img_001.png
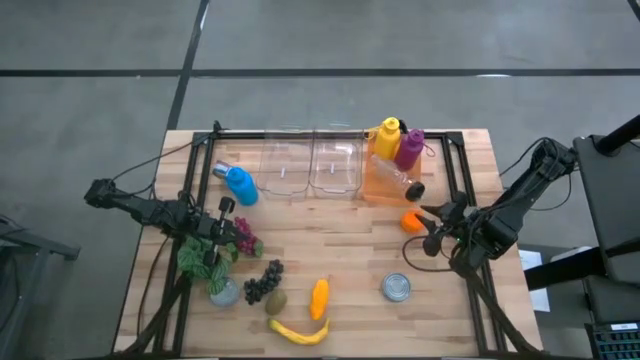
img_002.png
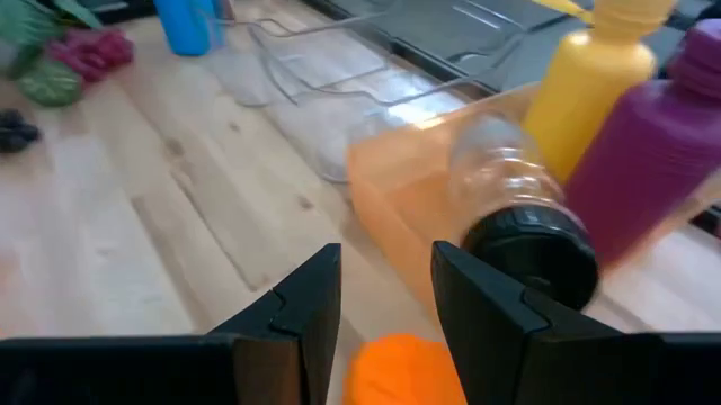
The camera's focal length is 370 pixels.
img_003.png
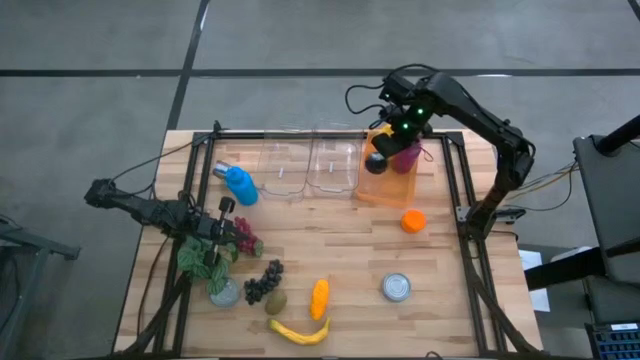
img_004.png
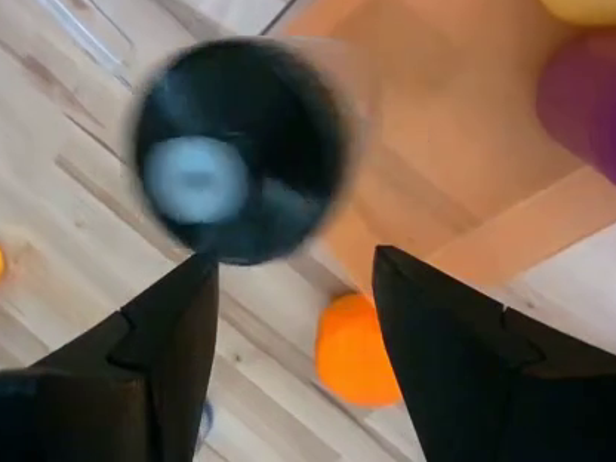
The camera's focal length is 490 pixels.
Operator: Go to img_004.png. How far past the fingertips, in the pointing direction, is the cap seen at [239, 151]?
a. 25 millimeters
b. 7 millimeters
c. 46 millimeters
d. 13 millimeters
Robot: a.
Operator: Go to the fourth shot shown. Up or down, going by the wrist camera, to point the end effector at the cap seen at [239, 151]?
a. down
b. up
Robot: b.
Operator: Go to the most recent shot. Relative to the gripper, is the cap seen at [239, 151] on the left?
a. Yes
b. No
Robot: a.
